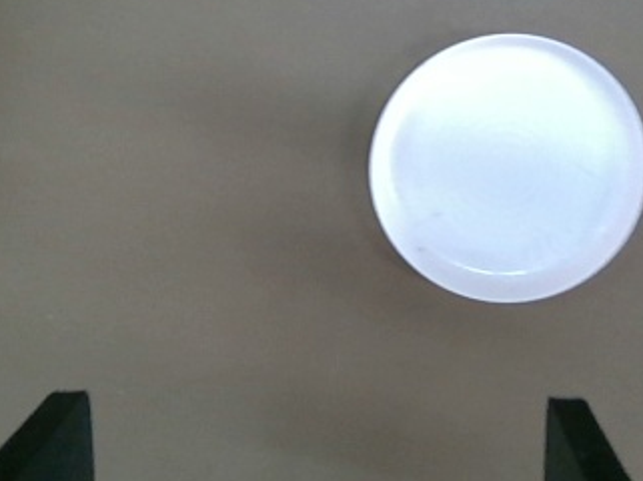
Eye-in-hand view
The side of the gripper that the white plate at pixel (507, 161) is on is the right.
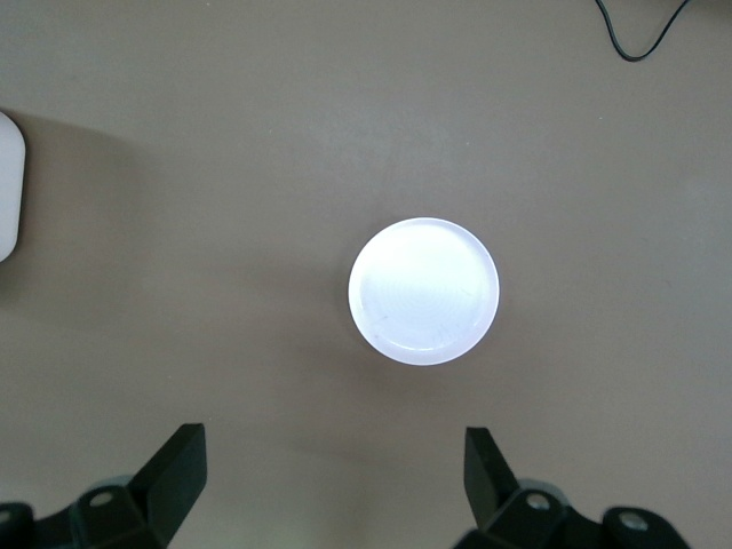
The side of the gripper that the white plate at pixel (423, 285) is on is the right.
